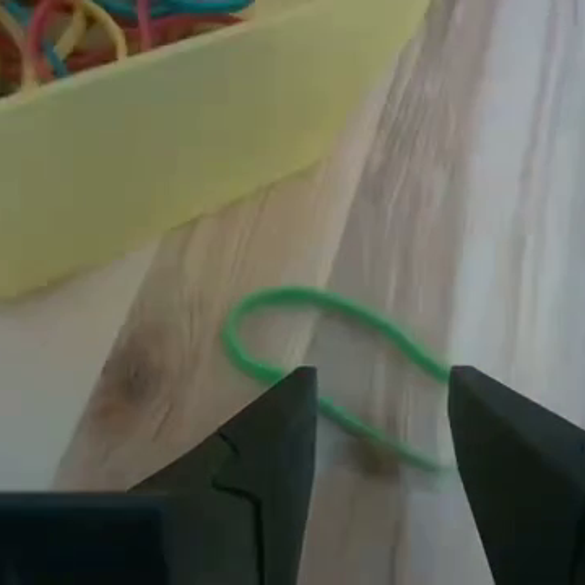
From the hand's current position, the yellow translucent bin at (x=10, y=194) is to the left.
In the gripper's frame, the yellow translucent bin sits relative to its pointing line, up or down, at 4.1 centimeters up.
